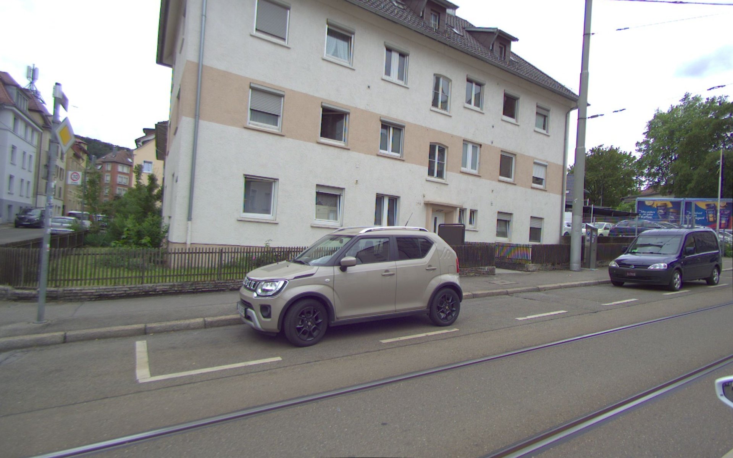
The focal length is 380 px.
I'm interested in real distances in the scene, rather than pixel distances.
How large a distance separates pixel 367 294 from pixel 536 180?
65.8ft

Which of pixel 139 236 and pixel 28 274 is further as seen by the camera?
pixel 139 236

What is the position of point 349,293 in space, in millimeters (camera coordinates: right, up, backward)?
(-280, -836, -5288)

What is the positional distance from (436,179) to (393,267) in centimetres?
1131

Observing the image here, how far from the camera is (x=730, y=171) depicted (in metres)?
35.4

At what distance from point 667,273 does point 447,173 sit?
8709mm

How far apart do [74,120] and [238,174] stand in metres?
6.23

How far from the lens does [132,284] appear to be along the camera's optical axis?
722 centimetres

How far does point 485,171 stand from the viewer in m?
18.0

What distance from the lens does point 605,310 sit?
24.0 feet

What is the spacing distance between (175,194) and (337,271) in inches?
318

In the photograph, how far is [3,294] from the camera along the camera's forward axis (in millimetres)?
6804

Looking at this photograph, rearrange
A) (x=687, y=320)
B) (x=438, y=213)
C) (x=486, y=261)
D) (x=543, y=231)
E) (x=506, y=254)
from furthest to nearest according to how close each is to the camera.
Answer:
(x=543, y=231), (x=438, y=213), (x=506, y=254), (x=486, y=261), (x=687, y=320)

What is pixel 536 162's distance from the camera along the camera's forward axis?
2021cm

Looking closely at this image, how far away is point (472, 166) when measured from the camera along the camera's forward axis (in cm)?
1772

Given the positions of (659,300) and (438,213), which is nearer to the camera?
(659,300)

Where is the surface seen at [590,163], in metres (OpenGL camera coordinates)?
(38.08, 11.20, -64.72)

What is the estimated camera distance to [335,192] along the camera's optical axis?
14.2 m

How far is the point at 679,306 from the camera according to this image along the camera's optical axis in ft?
25.5

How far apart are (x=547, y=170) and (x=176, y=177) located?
18200mm

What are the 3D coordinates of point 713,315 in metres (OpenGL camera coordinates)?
(6.37, -1.48, -6.96)

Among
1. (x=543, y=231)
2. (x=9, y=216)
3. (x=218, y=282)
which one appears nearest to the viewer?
(x=218, y=282)
